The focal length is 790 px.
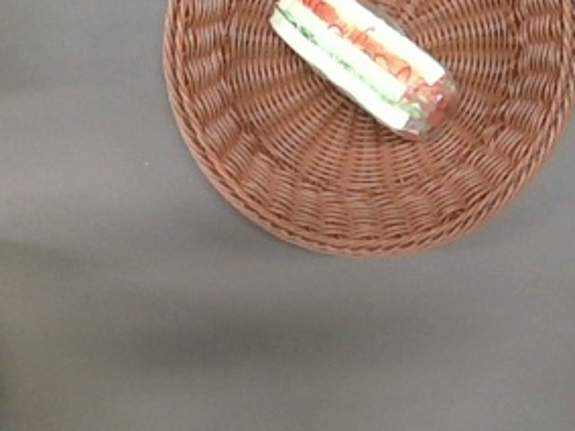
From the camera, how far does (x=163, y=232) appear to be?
66.2 cm

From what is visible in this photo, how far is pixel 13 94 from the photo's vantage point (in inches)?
25.15

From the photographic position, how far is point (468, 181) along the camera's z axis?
608 mm

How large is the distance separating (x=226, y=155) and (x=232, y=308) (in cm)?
14.6

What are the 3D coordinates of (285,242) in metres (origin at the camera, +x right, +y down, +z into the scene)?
(-0.002, 0.024, 0.659)

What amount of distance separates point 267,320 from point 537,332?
0.234m

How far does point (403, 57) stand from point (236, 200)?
166mm

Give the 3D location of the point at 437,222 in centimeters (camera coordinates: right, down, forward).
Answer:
(11.4, 0.6, 59.9)

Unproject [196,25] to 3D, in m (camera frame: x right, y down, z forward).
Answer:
(-0.065, -0.134, 0.577)

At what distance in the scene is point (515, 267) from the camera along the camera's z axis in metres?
0.656

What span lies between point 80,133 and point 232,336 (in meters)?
0.211

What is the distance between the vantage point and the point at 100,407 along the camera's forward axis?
0.703 meters

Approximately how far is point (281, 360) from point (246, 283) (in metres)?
0.077

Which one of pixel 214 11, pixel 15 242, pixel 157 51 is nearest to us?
pixel 214 11

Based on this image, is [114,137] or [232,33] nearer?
[232,33]

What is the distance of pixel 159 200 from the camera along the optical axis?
0.655 metres

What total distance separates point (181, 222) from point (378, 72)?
0.751 feet

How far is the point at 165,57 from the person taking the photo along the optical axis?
22.57 inches

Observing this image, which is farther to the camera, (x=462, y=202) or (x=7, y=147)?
(x=7, y=147)

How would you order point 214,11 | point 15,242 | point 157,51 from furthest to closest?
point 15,242 → point 157,51 → point 214,11

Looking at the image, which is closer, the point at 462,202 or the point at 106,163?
the point at 462,202

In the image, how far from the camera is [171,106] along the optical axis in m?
0.583

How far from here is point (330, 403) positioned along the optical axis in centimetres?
69.4
